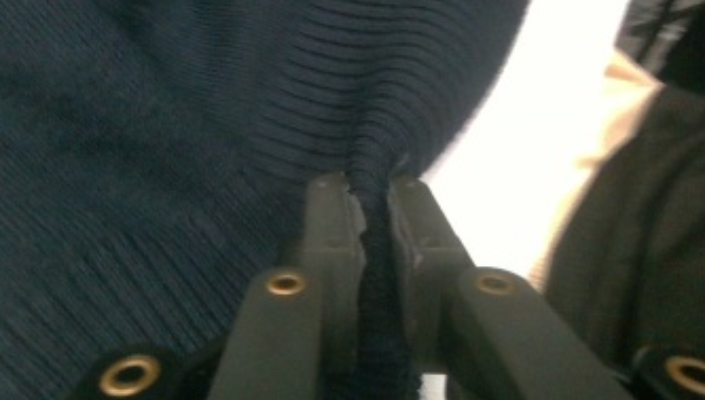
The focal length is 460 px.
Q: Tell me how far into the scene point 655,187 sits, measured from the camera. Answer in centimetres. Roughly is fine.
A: 22 cm.
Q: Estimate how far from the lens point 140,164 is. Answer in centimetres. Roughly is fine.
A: 13 cm.
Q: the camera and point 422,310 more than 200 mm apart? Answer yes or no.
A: No.
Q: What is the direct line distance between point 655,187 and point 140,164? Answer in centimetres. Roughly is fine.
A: 22 cm.
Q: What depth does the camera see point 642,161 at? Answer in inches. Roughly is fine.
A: 9 in.
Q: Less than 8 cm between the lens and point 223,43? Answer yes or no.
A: No.
